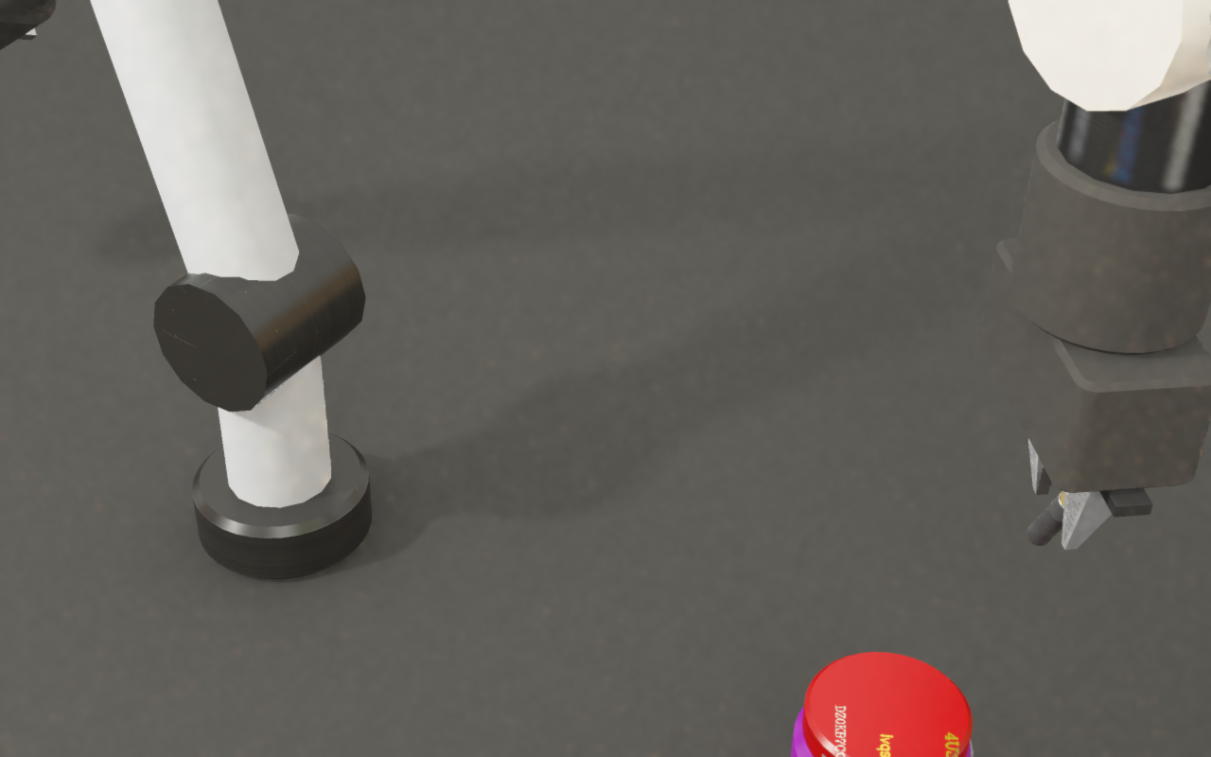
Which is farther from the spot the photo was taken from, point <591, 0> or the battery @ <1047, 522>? Point <591, 0>.
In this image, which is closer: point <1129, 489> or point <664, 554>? Point <1129, 489>.
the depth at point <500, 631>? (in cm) 85.7 centimeters.
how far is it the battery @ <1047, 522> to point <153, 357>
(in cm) 55.4 centimeters.
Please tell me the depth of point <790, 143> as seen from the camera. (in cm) 127.0 centimeters.
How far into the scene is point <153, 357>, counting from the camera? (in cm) 103.8 centimeters.
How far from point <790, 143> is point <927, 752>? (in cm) 68.4 centimeters.
